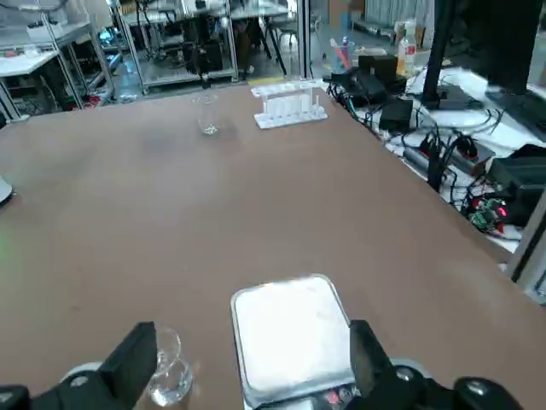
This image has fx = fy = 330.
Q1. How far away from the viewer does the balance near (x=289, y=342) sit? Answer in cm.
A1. 39.5 cm

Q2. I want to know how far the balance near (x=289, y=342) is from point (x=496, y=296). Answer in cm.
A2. 31.0 cm

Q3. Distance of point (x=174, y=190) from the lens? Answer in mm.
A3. 758 mm

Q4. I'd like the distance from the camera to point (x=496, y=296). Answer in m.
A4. 0.467 m

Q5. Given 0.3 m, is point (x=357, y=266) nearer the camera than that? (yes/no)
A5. no

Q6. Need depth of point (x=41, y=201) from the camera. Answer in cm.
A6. 75.9 cm

